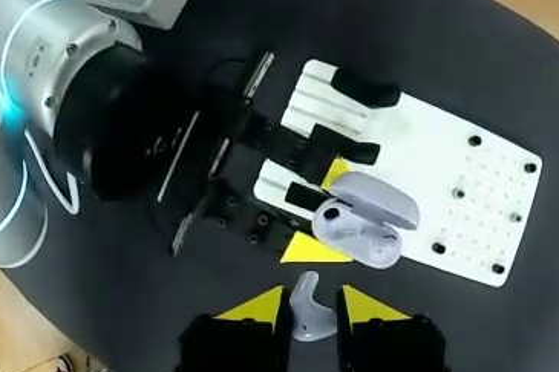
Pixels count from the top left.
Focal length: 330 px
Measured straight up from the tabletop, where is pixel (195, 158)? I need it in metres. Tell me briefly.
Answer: Its height is 0.161 metres.
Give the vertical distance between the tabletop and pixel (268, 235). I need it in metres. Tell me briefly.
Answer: It's 0.157 metres up.
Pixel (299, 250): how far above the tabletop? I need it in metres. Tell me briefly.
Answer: Its height is 0.157 metres.
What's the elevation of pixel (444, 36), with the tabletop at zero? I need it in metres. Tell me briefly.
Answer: Its height is 0.000 metres.
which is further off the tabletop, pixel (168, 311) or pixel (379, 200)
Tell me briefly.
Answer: It's pixel (379, 200).
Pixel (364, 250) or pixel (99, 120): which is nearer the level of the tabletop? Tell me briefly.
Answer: It's pixel (364, 250).
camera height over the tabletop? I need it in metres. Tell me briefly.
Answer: The camera is at 0.330 metres.
